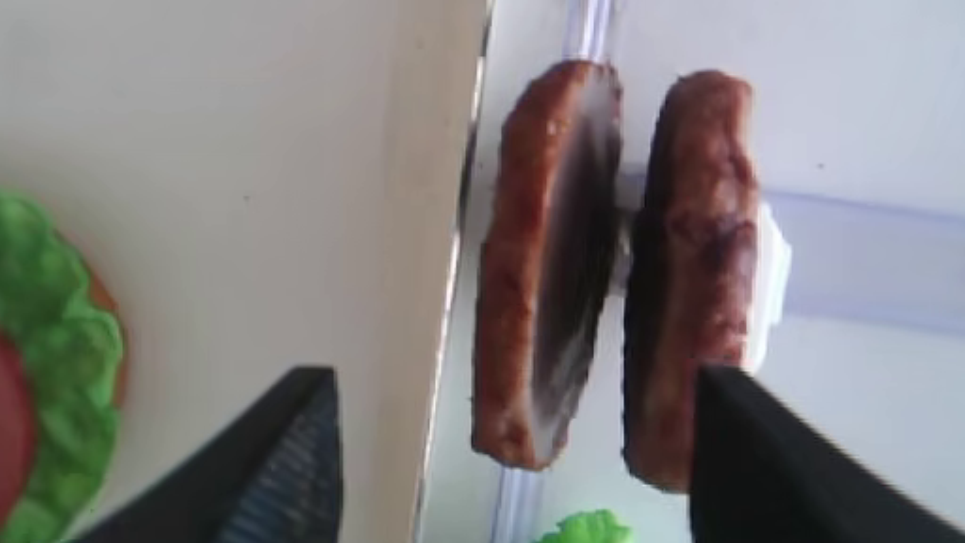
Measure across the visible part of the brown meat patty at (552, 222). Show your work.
Real size ~ 8.2 cm
Edge pixels: (512, 463), (579, 60)
Size in pixels = sqrt((579 - 512)**2 + (463 - 60)**2) = 409 px
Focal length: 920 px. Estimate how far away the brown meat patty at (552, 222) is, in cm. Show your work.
Distance = focal length * real size / size in pixels = 920 * 8.2 / 409 = 18.4 cm
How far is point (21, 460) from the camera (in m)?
0.244
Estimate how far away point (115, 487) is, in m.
0.273
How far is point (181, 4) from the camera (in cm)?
24.6
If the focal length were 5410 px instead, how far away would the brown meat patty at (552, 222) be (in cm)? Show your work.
Distance = focal length * real size / size in pixels = 5410 * 8.2 / 409 = 108.5 cm
